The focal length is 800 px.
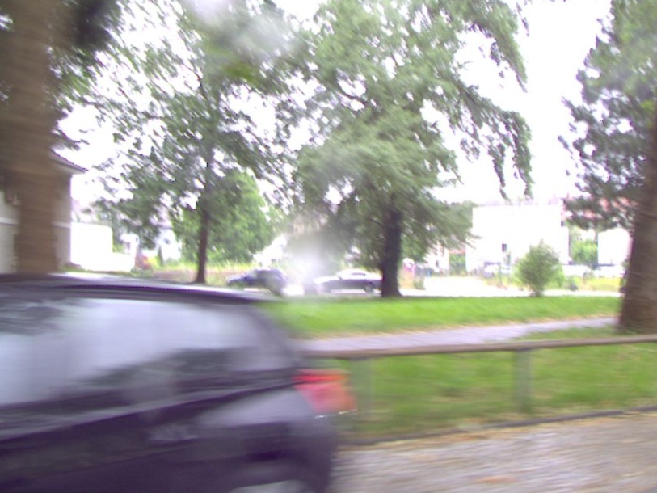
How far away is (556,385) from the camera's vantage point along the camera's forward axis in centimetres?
877

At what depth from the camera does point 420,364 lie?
980 centimetres

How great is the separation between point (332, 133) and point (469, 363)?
21.6 metres

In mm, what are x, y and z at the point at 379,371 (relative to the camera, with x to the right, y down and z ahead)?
(569, 1372, 9183)

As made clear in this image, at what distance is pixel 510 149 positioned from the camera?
134 ft

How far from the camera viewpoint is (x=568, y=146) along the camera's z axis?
98.0 feet

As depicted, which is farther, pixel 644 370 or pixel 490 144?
pixel 490 144

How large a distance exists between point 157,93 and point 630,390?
33.4 meters

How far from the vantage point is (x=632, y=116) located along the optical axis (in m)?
27.7

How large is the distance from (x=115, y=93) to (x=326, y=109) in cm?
1423

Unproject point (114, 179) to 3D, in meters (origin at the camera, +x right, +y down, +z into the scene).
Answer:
(-11.14, -3.40, 41.15)

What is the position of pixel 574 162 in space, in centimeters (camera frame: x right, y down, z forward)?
(881, -291, 2955)

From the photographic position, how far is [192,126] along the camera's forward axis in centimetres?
3620

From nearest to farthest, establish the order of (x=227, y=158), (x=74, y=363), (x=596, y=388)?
(x=74, y=363) < (x=596, y=388) < (x=227, y=158)

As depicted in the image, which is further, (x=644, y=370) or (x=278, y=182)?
(x=278, y=182)

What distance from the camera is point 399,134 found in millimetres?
31933

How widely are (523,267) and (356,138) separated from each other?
9072 mm

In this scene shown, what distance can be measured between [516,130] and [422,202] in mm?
9706

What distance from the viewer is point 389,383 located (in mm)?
8504

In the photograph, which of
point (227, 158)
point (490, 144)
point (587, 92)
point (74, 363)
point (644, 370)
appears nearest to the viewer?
point (74, 363)

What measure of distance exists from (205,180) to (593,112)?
18.7 meters

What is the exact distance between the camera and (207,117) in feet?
123

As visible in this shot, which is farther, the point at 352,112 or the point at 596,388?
the point at 352,112
